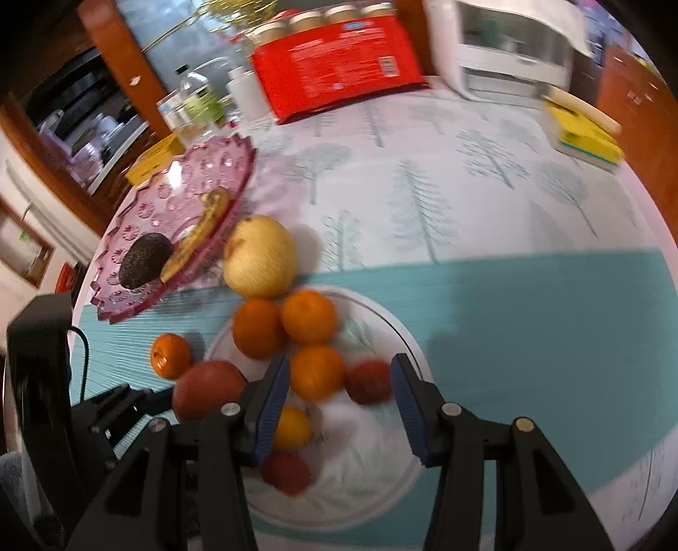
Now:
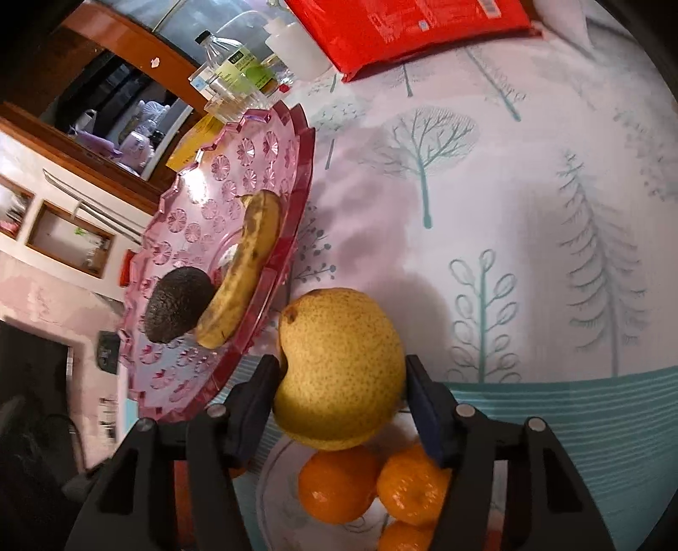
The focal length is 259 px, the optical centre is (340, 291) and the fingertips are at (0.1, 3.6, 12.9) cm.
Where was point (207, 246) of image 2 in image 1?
[167, 229]
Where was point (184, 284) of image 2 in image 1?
[157, 240]
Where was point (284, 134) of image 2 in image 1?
[237, 153]
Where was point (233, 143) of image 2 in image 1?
[198, 157]
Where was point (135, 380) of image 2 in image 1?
[104, 310]
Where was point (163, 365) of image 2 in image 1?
[127, 301]
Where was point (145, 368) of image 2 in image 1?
[113, 304]
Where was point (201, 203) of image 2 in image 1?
[167, 198]
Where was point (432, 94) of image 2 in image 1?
[330, 135]
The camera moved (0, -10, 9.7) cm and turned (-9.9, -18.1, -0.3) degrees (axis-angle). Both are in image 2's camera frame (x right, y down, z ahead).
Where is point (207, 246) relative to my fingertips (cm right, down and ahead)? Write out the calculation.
Match in image 1: (167, 229)
Lens distortion: too large to triangulate
Depth by eye ≈ 26.0 cm
Right of the camera ≈ -14.8 cm
Down from the camera ≈ -5.0 cm
Offset = (right, down, depth) - fingertips = (-14.8, -5.0, 26.0) - (0.1, 3.6, 12.9) = (-14.9, -8.6, 13.1) cm
If I closed now, would that point be between the fingertips? no
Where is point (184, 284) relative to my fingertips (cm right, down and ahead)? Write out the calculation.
Match in image 1: (157, 240)
Lens distortion: too large to triangulate
Depth by eye ≈ 18.6 cm
Right of the camera ≈ -12.8 cm
Down from the camera ≈ -0.6 cm
Offset = (right, down, depth) - fingertips = (-12.8, -0.6, 18.6) - (0.1, 3.6, 12.9) = (-12.9, -4.2, 5.7) cm
If I closed now, would that point be between the fingertips? no
